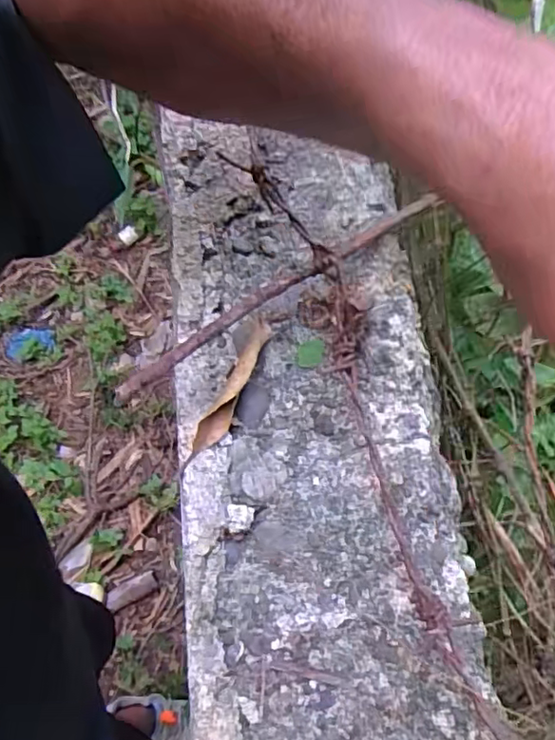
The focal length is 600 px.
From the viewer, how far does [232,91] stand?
217 millimetres

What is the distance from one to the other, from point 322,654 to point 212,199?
0.898ft

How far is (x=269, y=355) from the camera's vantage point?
1.099 ft

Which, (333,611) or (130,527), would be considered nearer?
(333,611)

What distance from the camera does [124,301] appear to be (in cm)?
172.4

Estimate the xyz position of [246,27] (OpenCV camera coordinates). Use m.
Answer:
(-0.009, -0.097, 0.182)

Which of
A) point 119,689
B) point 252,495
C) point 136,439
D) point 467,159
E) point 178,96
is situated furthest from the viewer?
point 136,439

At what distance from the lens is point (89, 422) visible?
154.0 cm

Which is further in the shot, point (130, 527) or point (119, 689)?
point (130, 527)

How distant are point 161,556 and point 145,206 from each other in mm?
1051

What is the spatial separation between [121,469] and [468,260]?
1.172 meters

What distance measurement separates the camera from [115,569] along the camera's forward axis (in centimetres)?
134.9

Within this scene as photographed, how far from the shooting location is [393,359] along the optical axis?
1.104 feet

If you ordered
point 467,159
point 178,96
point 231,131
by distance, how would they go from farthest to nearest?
point 231,131
point 178,96
point 467,159

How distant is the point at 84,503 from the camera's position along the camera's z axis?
142.3 centimetres

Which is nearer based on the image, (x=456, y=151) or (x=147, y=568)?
(x=456, y=151)

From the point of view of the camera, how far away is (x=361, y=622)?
275mm

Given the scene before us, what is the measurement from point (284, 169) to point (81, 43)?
0.176 metres

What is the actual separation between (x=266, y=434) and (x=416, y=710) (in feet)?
0.488

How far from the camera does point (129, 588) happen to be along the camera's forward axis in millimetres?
1334

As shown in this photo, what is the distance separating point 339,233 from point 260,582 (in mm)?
218

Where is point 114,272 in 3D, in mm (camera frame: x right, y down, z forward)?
(-476, -280, 1772)

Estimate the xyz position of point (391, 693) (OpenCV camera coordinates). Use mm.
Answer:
(52, 147, 258)
